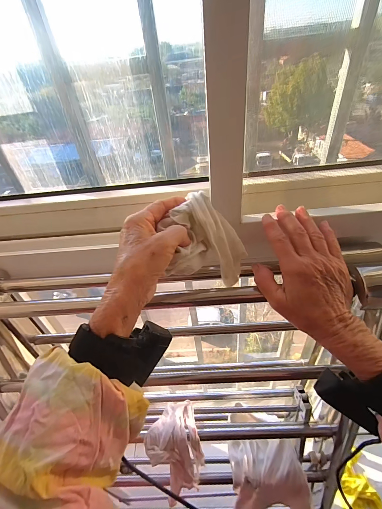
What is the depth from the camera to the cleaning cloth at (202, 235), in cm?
30.1
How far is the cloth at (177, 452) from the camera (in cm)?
45.7
